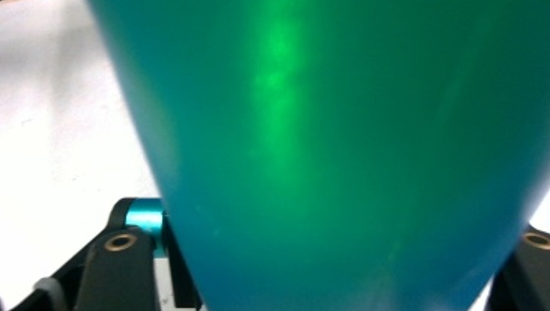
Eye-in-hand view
Which of the spot at pixel (89, 111) and the spot at pixel (24, 278) is the camera farther from? -> spot at pixel (89, 111)
I need to know if the spot at pixel (541, 208) is closer than 0.23 m to the camera. Answer yes or no. -> Yes
From the spot at pixel (541, 208), how far is the spot at pixel (90, 224)? In meters, please. Leave out the unit. -> 0.238
Find the distance between the spot at pixel (39, 18) and the spot at pixel (14, 24). In meters, please. Leave out the unit. -> 0.026
Range to the spot at pixel (90, 224)? In meters, please. Leave out the unit. -> 0.173
